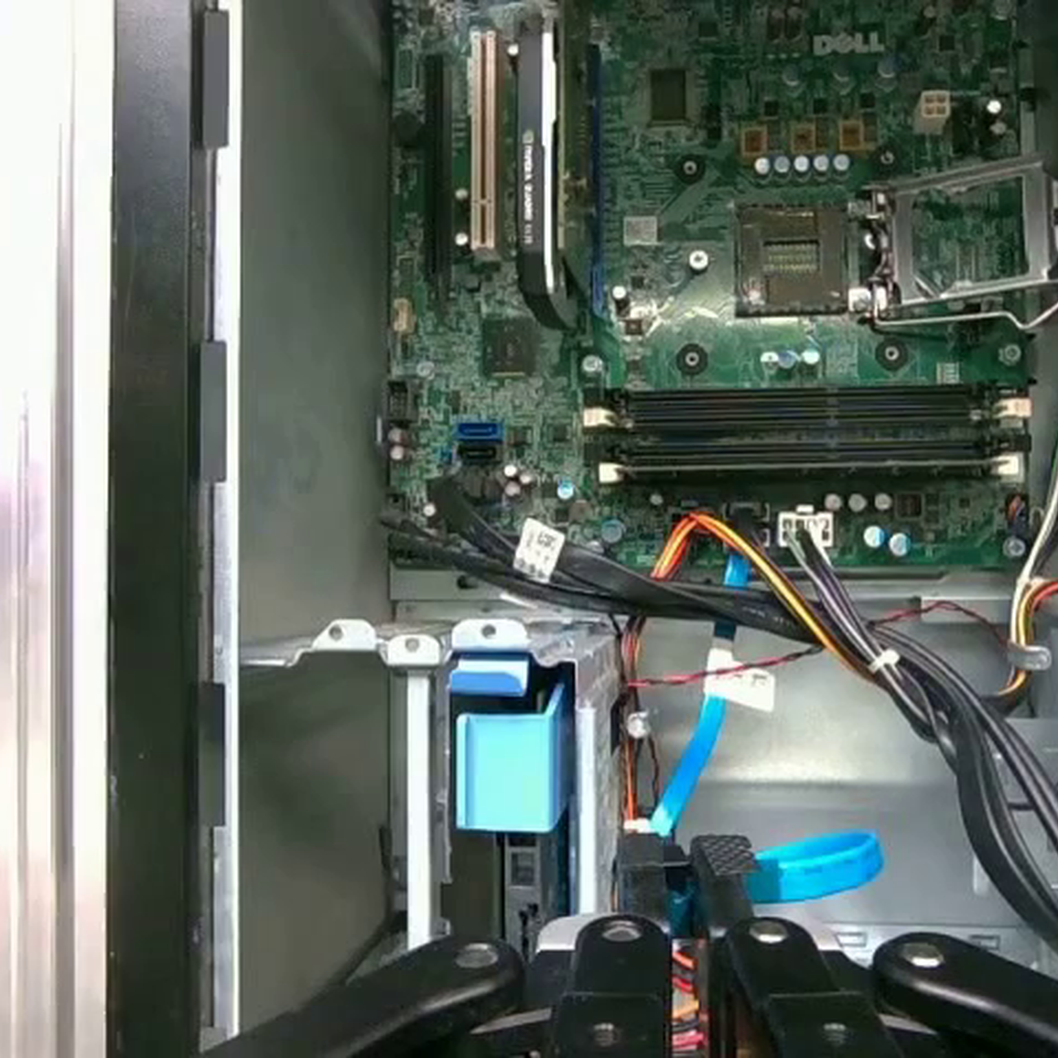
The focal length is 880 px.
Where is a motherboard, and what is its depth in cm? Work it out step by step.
Location: (651, 252)
Endpoints: (393, 285), (1003, 285)
Size in the image = 1003 - 393 = 610 px
True size ≈ 23.0 cm
Distance from the camera = focal length · true size / size in the image = 880 · 23.0 / 610 = 33.2 cm
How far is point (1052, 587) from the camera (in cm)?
29.8
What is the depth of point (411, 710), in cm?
20.2
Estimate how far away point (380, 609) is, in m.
0.336
